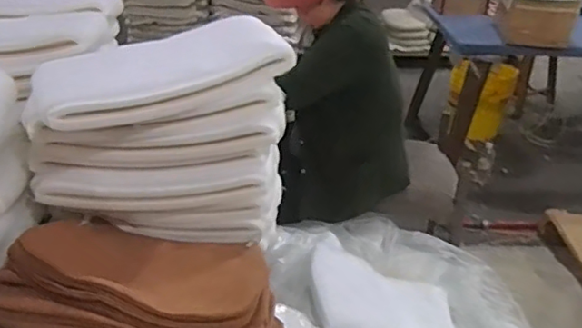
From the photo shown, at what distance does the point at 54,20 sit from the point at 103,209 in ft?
1.608

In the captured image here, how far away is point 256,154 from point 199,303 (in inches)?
11.86

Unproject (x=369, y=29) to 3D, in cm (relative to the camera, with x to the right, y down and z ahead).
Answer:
(21.7, -38.9, 168.7)

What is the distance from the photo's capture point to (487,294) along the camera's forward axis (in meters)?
1.860

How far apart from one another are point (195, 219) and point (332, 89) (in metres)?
0.819

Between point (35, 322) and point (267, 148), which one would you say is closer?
point (35, 322)

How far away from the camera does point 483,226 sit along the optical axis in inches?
102.35

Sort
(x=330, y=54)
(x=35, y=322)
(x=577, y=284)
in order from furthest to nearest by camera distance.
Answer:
(x=577, y=284) → (x=330, y=54) → (x=35, y=322)

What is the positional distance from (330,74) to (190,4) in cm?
133.4

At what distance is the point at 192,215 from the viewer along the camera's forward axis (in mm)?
1117

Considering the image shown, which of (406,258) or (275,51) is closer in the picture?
(275,51)

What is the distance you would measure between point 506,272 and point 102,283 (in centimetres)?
181.5

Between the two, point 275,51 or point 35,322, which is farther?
point 275,51

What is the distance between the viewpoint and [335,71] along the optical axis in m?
1.775

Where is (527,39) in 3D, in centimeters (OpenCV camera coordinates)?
(96.6, -52.1, 254.6)

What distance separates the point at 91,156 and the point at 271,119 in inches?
13.62

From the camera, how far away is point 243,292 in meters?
0.926

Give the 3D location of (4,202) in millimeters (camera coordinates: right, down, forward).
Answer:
(-547, 73, 1012)

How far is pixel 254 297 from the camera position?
35.48 inches

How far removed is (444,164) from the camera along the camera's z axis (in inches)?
85.92

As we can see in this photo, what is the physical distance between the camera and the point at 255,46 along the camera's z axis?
1.033 meters

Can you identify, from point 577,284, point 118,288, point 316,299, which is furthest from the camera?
point 577,284

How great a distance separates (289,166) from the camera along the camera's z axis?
6.340 ft
